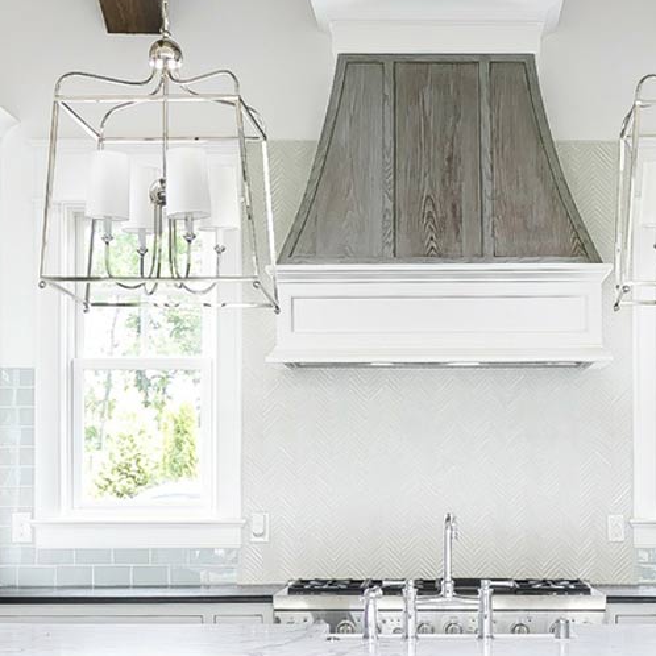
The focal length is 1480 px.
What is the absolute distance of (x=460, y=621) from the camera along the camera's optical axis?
5.25 meters

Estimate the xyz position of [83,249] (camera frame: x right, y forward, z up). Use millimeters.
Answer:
(-998, 6189, 322)

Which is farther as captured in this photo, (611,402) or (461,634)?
(611,402)

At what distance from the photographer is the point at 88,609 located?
18.3 feet

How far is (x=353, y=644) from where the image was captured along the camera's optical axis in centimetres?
389

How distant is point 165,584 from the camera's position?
6054 mm

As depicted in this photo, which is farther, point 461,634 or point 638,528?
point 638,528

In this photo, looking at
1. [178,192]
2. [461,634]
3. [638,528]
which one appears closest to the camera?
[178,192]

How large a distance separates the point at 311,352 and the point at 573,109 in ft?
5.11

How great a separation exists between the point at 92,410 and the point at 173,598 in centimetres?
102

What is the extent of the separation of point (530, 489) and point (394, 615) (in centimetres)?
99

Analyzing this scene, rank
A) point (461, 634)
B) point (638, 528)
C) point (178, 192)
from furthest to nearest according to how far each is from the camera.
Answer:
1. point (638, 528)
2. point (461, 634)
3. point (178, 192)

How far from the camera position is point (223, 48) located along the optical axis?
6176 millimetres

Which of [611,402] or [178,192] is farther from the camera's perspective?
[611,402]

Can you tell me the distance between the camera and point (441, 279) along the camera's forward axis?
544 cm

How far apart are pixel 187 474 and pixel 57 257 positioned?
104cm

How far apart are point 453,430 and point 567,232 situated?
1016 mm

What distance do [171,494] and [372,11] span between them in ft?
7.01

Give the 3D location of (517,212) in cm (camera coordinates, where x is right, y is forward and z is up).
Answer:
(71, 551, 43)

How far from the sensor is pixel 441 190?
555 centimetres

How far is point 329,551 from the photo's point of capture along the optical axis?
603cm

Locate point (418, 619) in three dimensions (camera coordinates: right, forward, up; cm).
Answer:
(31, 502, -99)

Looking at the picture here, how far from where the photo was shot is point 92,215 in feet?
12.5
